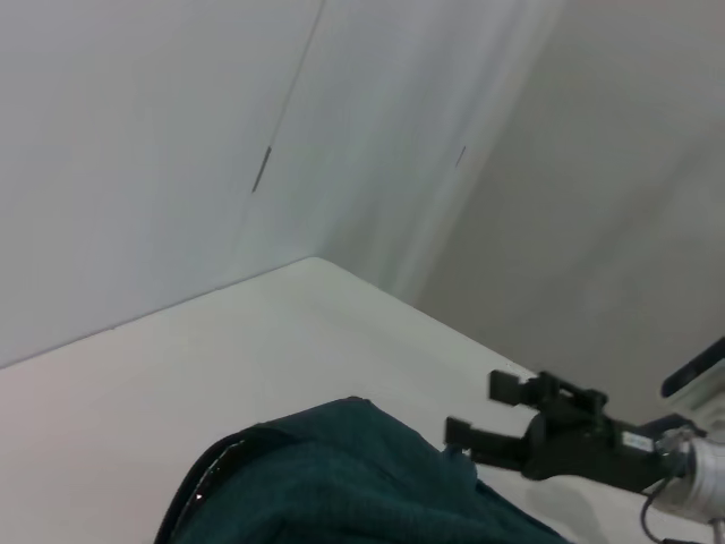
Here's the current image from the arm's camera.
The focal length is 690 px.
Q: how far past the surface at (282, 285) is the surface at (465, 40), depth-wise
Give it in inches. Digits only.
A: 8.0
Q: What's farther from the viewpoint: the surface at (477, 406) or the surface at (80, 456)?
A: surface at (477, 406)
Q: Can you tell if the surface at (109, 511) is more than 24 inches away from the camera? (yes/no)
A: No.
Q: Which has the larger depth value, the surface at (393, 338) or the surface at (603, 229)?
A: surface at (603, 229)
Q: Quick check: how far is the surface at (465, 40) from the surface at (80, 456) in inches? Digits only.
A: 29.3
